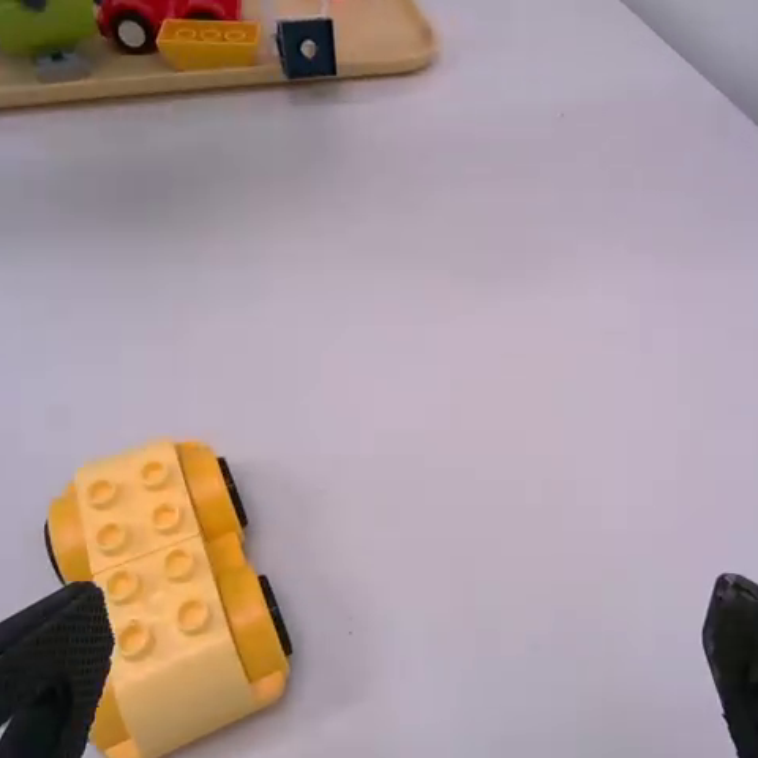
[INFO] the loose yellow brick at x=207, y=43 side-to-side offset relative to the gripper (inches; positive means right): -5.0
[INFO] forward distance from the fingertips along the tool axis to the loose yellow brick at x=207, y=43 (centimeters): 38.2
